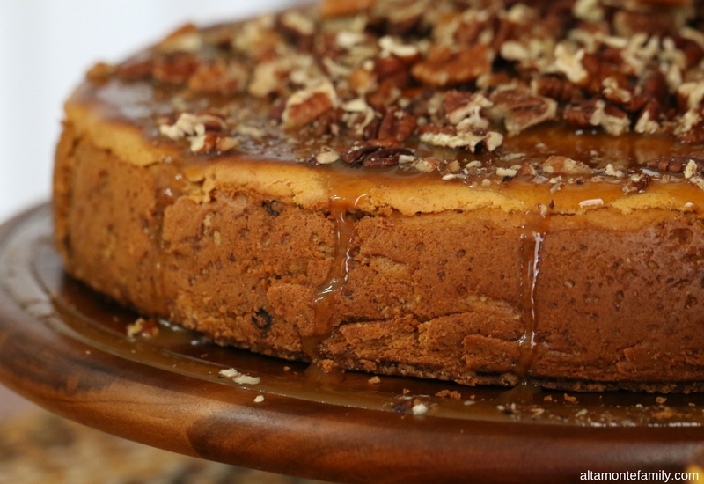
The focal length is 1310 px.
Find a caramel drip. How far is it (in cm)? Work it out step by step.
Position in the image: (331, 291)
Edge pixels: (317, 381), (347, 198)
Size in the image = √((347 - 317)² + (381 - 198)²) = 185 px
True size ≈ 4.3 cm
Depth = focal length · true size / size in the image = 1310 · 4.3 / 185 = 30.4 cm
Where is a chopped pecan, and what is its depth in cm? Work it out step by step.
Position in the image: (454, 66)
Edge pixels: (414, 76), (493, 57)
Size in the image = √((493 - 414)² + (76 - 57)²) = 81 px
True size ≈ 2.2 cm
Depth = focal length · true size / size in the image = 1310 · 2.2 / 81 = 35.6 cm
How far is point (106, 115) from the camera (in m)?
0.354
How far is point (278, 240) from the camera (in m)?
0.308
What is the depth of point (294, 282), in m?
0.308
